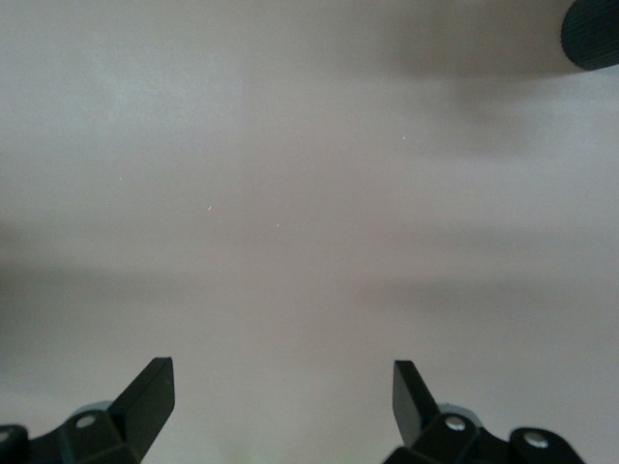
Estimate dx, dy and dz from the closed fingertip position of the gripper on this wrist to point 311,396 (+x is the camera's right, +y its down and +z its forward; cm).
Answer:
(1.1, 20.0, 43.0)

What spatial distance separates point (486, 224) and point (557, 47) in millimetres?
240

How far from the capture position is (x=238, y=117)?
19.62 inches

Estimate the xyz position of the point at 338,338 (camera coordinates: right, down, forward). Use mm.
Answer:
(40, 160, 569)

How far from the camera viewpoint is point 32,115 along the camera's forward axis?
50.3 centimetres

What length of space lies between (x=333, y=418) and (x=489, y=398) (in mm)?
250

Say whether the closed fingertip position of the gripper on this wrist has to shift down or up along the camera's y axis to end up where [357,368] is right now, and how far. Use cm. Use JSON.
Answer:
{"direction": "down", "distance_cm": 15.0}

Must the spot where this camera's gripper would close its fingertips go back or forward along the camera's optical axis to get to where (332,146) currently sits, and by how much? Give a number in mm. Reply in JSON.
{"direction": "forward", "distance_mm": 341}

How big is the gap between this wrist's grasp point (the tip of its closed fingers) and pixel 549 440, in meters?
0.10

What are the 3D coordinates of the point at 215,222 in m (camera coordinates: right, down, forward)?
(-0.137, -0.015, 0.532)

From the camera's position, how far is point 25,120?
504 millimetres

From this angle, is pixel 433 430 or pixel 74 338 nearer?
pixel 433 430

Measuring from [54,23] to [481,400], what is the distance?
0.81 m

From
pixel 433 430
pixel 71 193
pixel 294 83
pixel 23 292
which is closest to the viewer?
pixel 433 430

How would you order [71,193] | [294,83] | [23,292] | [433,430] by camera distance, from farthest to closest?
[23,292]
[71,193]
[294,83]
[433,430]

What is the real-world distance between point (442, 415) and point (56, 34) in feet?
1.99

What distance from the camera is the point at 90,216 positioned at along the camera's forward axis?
0.53 m

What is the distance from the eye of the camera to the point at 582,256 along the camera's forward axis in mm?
533

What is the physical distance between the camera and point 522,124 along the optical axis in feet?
1.62

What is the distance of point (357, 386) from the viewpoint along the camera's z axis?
58.7 cm

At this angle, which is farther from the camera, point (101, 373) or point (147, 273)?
point (101, 373)

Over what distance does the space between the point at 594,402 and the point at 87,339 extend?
0.80 metres

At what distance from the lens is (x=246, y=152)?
0.51 metres

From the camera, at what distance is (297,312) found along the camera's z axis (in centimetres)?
56.1

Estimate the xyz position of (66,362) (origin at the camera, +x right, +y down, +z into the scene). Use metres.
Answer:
(-0.390, 0.204, 0.587)

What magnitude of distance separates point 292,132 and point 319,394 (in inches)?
15.88
